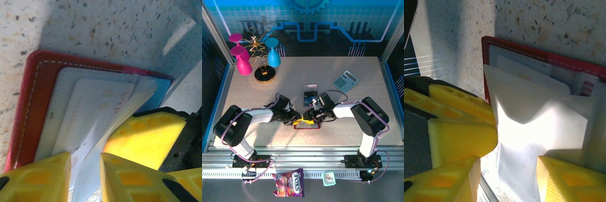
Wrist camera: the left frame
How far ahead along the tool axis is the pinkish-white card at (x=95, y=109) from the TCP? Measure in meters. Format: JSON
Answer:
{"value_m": 0.014}
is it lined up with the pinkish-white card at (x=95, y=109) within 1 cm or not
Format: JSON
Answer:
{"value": false}
